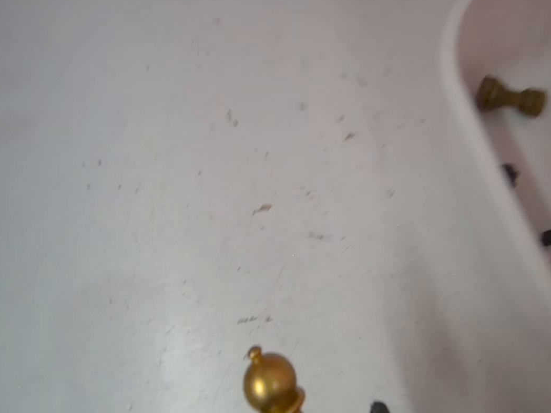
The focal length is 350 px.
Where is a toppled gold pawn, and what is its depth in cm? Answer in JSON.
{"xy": [495, 97], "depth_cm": 18.9}
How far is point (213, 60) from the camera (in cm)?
23.3
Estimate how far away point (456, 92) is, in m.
0.13
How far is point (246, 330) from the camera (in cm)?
18.1
